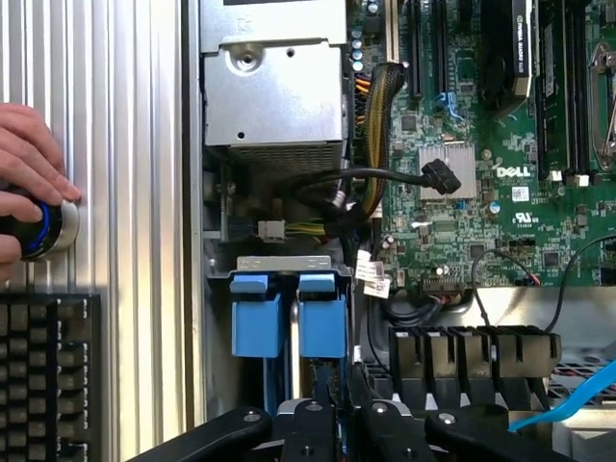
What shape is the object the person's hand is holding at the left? Round, like a knob
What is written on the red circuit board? The circuit board is green, not red, and it has the word DELL printed on it.
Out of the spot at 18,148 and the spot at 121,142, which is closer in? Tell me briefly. The spot at 18,148.
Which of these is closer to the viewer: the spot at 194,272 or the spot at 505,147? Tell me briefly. the spot at 194,272
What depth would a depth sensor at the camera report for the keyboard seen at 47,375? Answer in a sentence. The keyboard seen at 47,375 sits about 31.2 centimetres away.
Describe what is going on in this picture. An open computer case is seen from above, with a circuit board, cables, a metal box and two blue plastic parts inside. To the left, a hand holds a dark round device on a ridged metal surface, with part of a keyboard below it. Dark gripper parts reach in from the bottom edge.
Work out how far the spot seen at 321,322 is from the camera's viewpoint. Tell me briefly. Estimated at 17.7 centimetres.
